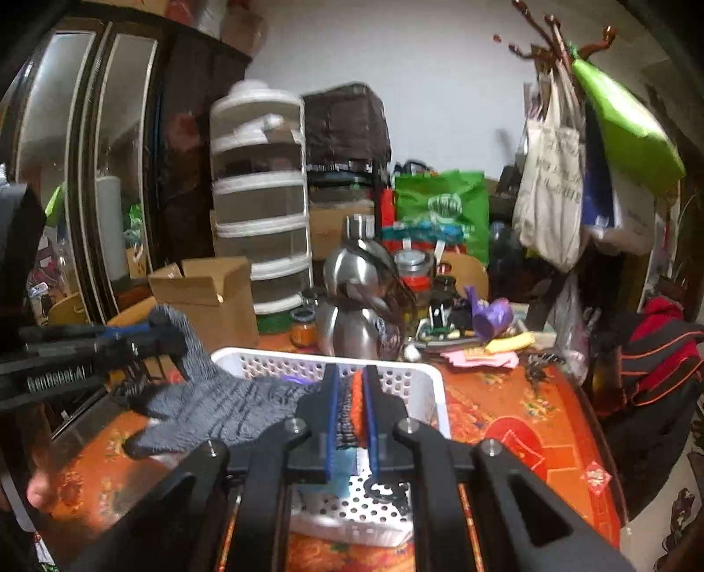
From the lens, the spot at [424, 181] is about 0.95 metres away.
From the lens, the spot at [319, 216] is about 0.96 metres away.
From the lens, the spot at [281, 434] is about 0.07 metres away.
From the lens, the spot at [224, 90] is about 0.94 metres away.
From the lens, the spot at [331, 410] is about 0.09 metres away.
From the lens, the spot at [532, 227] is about 0.61 metres away.
